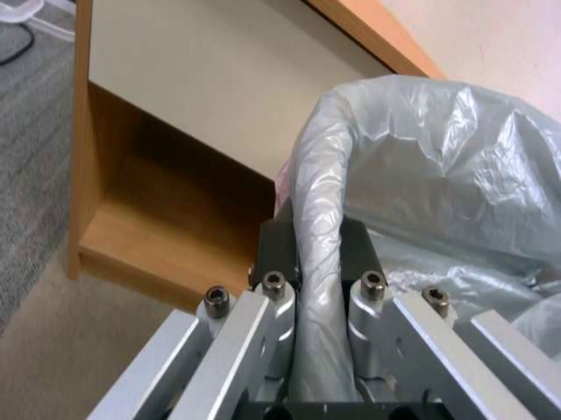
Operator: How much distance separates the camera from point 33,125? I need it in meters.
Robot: Point 33,125 sits 0.54 meters from the camera.
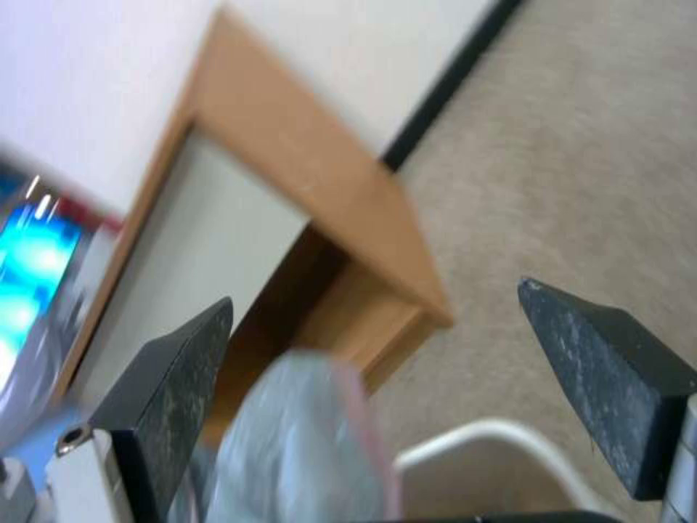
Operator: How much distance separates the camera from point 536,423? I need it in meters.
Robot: Point 536,423 sits 0.42 meters from the camera.
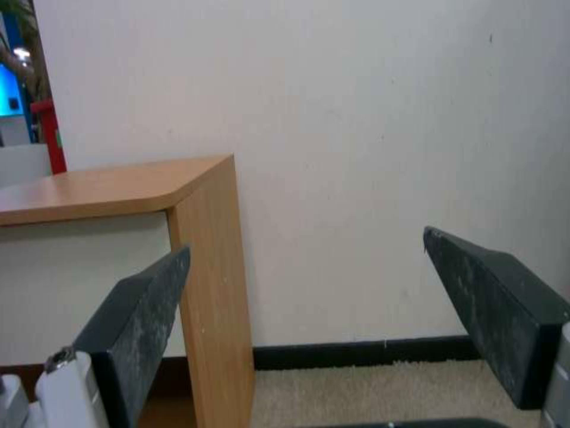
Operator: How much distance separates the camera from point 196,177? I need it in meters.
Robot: Point 196,177 sits 0.41 meters from the camera.
